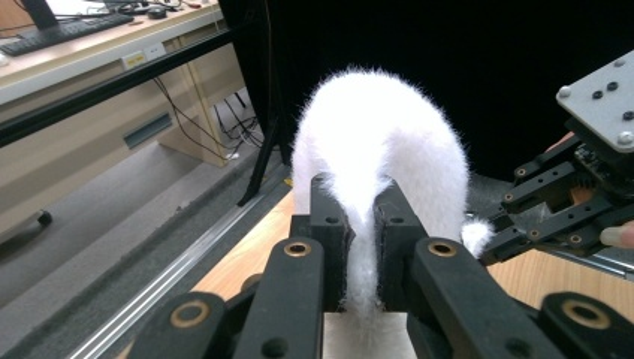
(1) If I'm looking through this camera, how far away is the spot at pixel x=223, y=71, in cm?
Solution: 155.9
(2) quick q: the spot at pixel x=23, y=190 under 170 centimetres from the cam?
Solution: Yes.
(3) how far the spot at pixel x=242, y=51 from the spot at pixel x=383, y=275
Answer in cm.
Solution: 138.8
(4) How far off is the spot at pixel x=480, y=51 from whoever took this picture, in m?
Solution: 0.976
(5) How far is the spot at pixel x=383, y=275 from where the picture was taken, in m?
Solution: 0.083
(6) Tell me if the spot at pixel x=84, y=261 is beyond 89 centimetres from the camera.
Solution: Yes.
